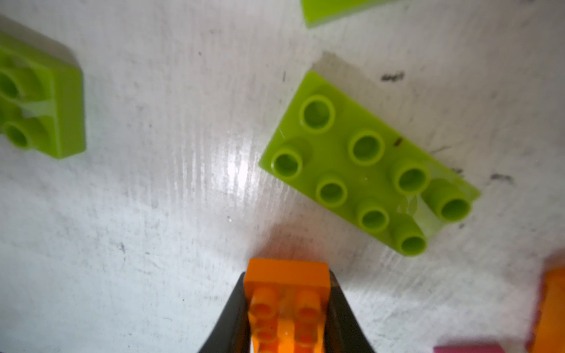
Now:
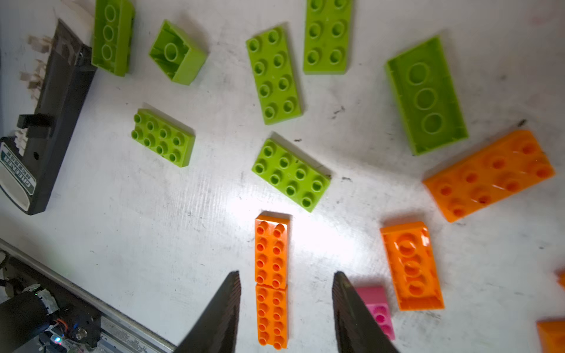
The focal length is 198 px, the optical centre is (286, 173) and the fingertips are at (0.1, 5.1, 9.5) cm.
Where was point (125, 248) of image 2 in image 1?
[14, 297]
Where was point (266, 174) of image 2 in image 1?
[308, 179]
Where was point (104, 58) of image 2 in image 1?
out of view
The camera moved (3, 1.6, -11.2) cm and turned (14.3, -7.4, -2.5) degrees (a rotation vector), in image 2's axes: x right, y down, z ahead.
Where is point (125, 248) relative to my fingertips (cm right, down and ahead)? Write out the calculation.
Match in image 1: (14, 297)
Lens distortion: small
With the camera's turn undone = (14, 297) rotated by (-14.3, 7.4, 2.5) degrees = (31, 337)
Parallax in x = 31 - 125 = -94 px
Pixels from centre = 31 - 286 = -255 px
Depth = (focal length * move right - pixels from centre * move ahead) / parallax = (198 * 3 - (-255) * (-11.2)) / (-94) = (594 - 2856) / (-94) = -2262 / (-94) = 24.1 cm
Right of the camera ≈ -19.7 cm
Down from the camera ≈ 8.6 cm
From the fingertips = (right, down, depth) - fingertips = (-19.7, 8.6, 24.1) - (0.1, 5.1, 9.5) = (-19.8, 3.5, 14.6) cm
Between the fingers? no
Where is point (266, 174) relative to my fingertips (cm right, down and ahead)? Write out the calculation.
Match in image 1: (308, 179)
Lens distortion: small
With the camera's turn undone = (308, 179) rotated by (-14.3, 7.4, 2.5) degrees = (335, 232)
Parallax in x = 335 - 266 = 69 px
Pixels from centre = 335 - 286 = 49 px
Depth = (focal length * move right - pixels from centre * move ahead) / parallax = (198 * 3 - 49 * (-11.2)) / 69 = (594 - (-548.8)) / 69 = 1142.8 / 69 = 16.6 cm
Right of the camera = (x - centre x) * depth / focal length = (266 - 286) * 16.6 / 198 = -1.7 cm
Down from the camera = (y - centre y) * depth / focal length = (174 - 173) * 16.6 / 198 = 0.1 cm
From the fingertips = (right, down, depth) - fingertips = (-1.7, 0.1, 16.6) - (0.1, 5.1, 9.5) = (-1.8, -5.0, 7.1) cm
Between the fingers? no
